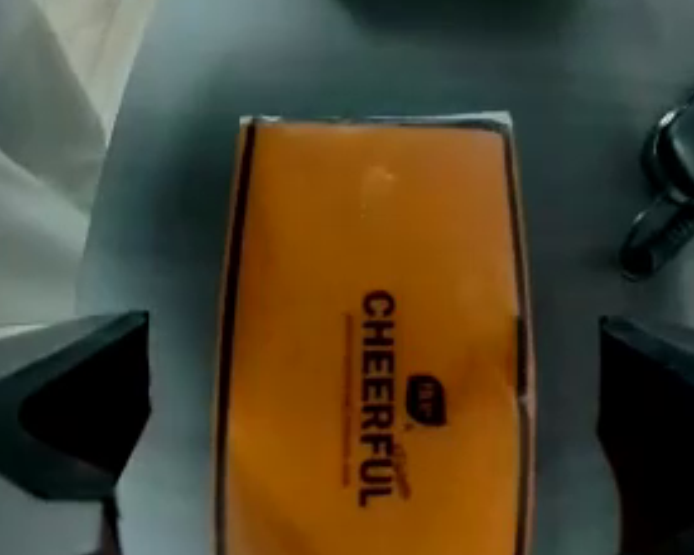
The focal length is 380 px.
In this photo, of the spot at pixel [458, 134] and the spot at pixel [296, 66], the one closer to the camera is the spot at pixel [458, 134].
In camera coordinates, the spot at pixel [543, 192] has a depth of 17.5 cm.
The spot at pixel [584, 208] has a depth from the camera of 17.5 cm.
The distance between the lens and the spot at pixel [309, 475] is 12.3 cm.
